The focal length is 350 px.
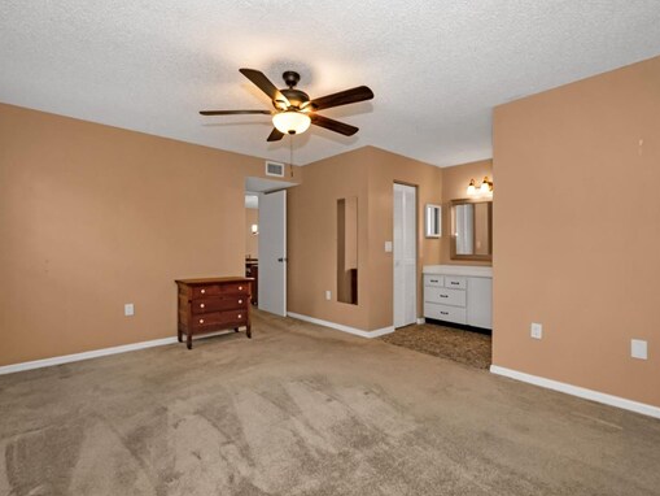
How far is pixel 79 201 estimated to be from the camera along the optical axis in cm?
377

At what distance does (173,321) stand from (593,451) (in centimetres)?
422

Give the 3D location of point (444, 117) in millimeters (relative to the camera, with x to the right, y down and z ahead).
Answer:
(1183, -1347, 3664)

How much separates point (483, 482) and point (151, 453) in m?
1.83

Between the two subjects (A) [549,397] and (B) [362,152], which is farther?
(B) [362,152]

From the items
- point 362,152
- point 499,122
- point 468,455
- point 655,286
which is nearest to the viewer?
point 468,455

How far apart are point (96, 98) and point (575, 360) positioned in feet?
15.5

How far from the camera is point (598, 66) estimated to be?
8.68ft

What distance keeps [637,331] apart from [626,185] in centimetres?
109

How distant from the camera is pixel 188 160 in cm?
452

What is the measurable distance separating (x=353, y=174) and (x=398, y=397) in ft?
9.96

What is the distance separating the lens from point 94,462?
1.92m

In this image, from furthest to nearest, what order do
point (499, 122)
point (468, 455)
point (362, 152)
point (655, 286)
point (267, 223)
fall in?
point (267, 223) > point (362, 152) > point (499, 122) > point (655, 286) > point (468, 455)

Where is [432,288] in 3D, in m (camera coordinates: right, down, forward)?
(1.58, 0.63, 5.38)

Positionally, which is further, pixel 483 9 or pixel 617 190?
pixel 617 190

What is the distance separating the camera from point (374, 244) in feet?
15.4

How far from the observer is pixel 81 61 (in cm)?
264

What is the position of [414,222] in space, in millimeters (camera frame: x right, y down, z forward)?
(1310, -389, 5460)

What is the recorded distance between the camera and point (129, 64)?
2672mm

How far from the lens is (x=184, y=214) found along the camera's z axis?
4.49 m

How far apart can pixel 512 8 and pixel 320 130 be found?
2.36m

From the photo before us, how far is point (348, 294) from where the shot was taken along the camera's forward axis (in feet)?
16.3
